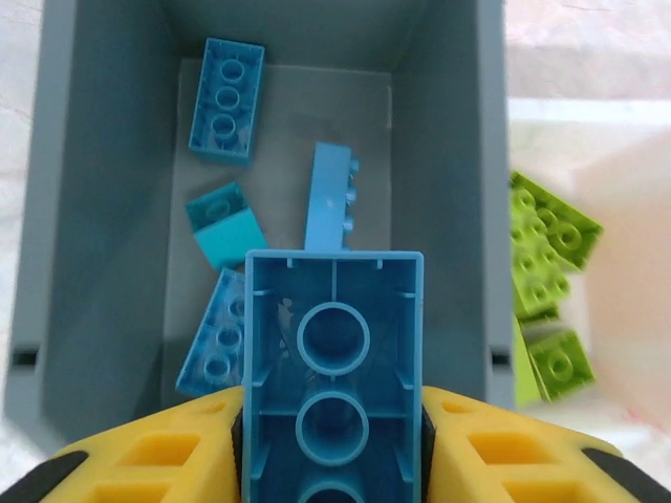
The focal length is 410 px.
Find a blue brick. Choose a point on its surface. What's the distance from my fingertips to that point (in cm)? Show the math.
Where the fingertips would meet: pixel (332, 408), depth ≈ 9.3 cm
Blue brick: pixel (331, 413), depth ≈ 8.0 cm
Forward = object depth − fingertip depth = 8.0 − 9.3 = -1.3 cm
Right of the fingertips ≈ 0.0 cm
Down from the fingertips ≈ -0.4 cm
Straight-line distance = √(forward² + right² + down²) = √((-1.3)² + 0.0² + (-0.4)²) = 1.4 cm
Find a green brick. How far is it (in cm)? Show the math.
Position in the image: (562, 369)
Opposite edges: (548, 337), (570, 391)
Apparent span = √((570 − 548)² + (391 − 337)²) = 58 px
True span ≈ 3.3 cm
Distance = focal length × true span / apparent span = 410 × 3.3 / 58 = 23.3 cm
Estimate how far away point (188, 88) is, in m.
0.241
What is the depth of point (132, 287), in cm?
18.2
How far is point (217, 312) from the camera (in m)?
0.210
